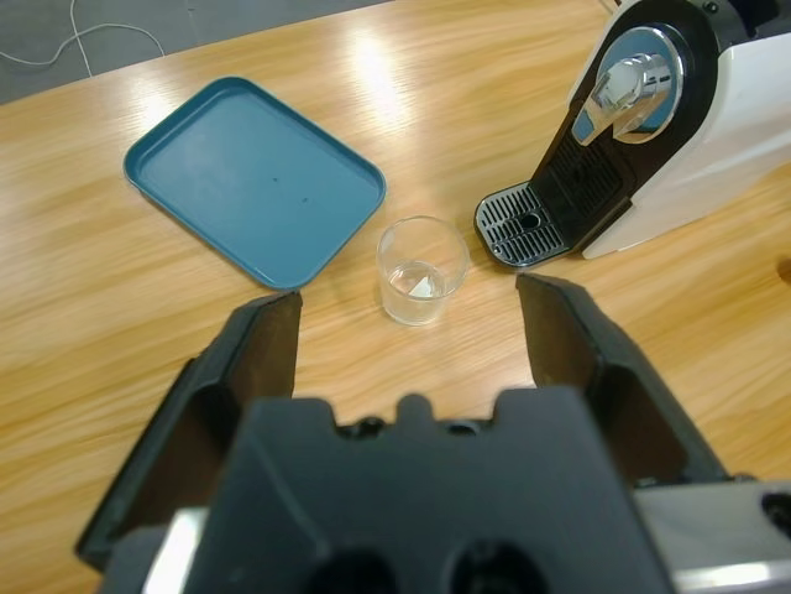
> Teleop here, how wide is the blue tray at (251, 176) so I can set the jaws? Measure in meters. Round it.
0.17 meters
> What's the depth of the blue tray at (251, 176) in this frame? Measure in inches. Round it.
15 inches
